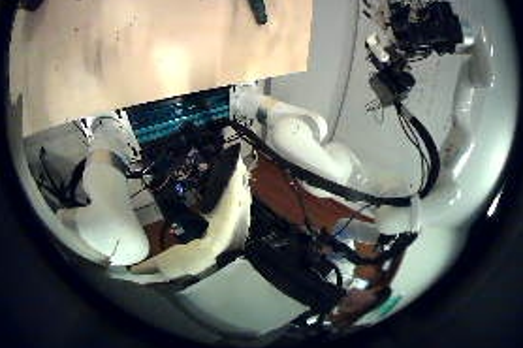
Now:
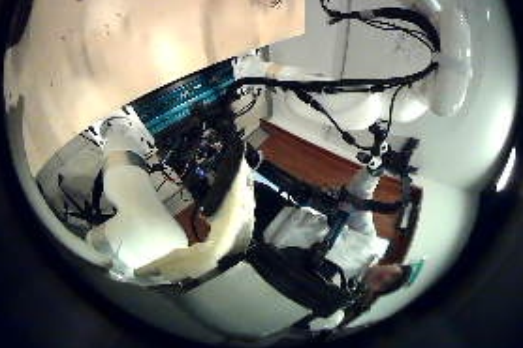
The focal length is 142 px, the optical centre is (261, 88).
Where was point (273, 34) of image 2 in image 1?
[274, 69]
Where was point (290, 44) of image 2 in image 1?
[290, 81]
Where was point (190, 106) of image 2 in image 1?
[181, 124]
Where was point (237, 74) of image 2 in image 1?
[233, 102]
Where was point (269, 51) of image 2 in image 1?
[270, 84]
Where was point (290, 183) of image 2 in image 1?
[270, 218]
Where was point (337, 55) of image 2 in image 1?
[335, 100]
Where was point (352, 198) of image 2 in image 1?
[333, 240]
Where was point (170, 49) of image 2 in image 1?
[173, 68]
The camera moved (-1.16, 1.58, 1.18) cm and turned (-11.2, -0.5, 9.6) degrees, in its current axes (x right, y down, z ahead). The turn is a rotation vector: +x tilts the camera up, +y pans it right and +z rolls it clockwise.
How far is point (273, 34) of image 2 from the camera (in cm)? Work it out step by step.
Same point in image 1: (274, 69)
Lens distortion: small
With the camera's turn undone = (274, 69) rotated by (11.2, 0.5, -9.6) degrees = (270, 38)
Shift in y = 38 - 34 = 4 px, too small to triangulate
Depth by eye: about 53.5 cm
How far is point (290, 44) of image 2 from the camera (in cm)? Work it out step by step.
Same point in image 1: (290, 81)
Lens distortion: small
With the camera's turn undone = (290, 81) rotated by (11.2, 0.5, -9.6) degrees = (288, 48)
Shift in y = 48 - 44 = 4 px, too small to triangulate
Depth by eye: about 128.7 cm
